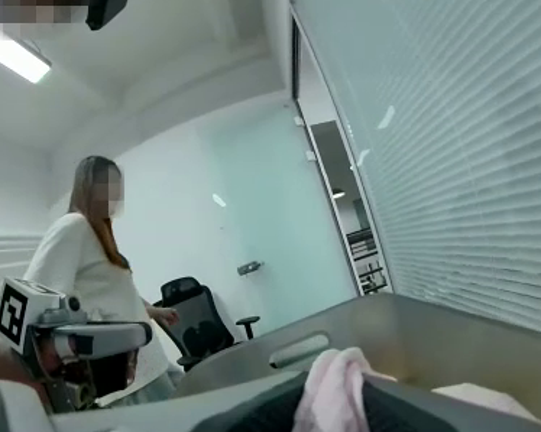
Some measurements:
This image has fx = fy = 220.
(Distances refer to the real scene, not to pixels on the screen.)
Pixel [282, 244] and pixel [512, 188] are 1.8 meters apart.
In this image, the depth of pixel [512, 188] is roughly 0.2 meters.
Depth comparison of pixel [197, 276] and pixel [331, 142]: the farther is pixel [331, 142].
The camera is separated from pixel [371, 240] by 2.1 meters.
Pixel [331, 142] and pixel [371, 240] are 1.2 meters apart.
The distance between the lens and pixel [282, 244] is 1.9 meters.
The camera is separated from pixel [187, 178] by 2.2 meters.
